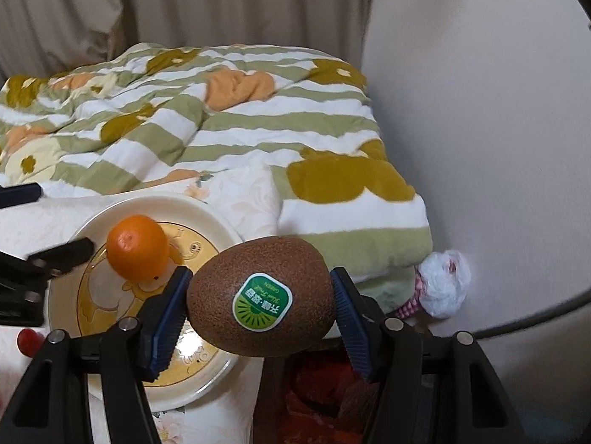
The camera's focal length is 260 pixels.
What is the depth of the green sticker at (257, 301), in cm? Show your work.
True span ≈ 1.8 cm
Edge pixels: (239, 289), (283, 319)
Apparent span = √((283 − 239)² + (319 − 289)²) = 53 px
Depth = focal length × true span ÷ apparent span = 260 × 1.8 ÷ 53 = 8.8 cm
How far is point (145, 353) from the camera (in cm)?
6.3
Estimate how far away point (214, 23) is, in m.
1.016
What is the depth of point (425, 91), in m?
0.579
